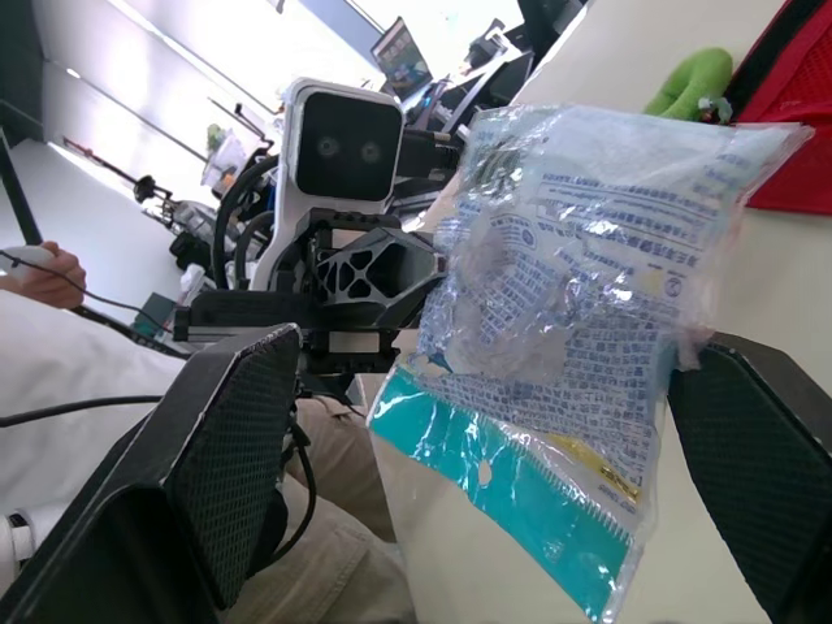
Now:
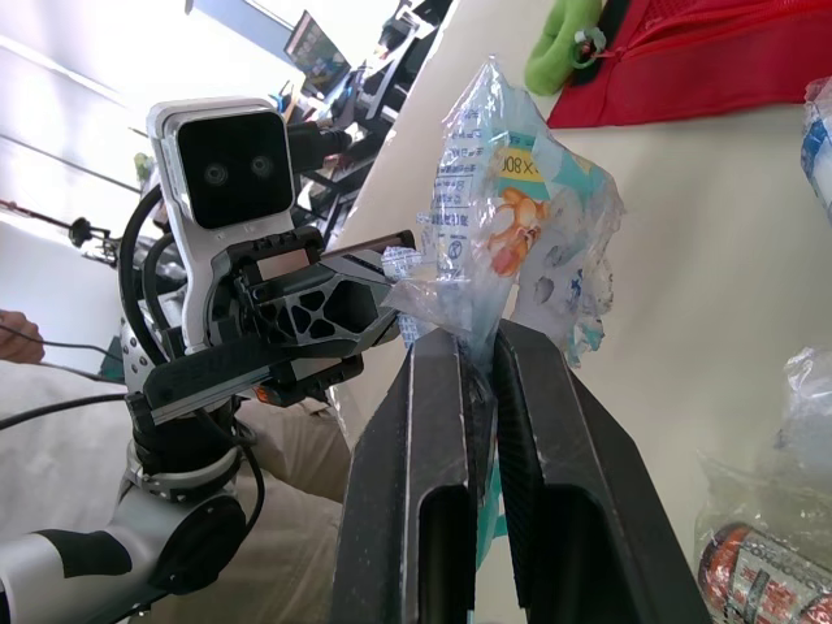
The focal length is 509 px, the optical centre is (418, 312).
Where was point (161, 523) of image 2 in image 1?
hidden
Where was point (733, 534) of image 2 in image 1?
out of view
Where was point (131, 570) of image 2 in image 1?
hidden
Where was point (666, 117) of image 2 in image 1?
[793, 208]
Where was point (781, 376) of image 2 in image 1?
out of view
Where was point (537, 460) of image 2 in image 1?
on the gripper
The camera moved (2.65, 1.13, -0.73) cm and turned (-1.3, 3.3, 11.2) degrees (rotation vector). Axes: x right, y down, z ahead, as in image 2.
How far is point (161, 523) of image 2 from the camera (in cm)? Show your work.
Same point in image 1: hidden, so can't triangulate
Depth ~ 30.4 cm
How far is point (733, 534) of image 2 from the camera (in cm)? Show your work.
Same point in image 1: out of view, so can't triangulate
Depth ~ 15.3 cm
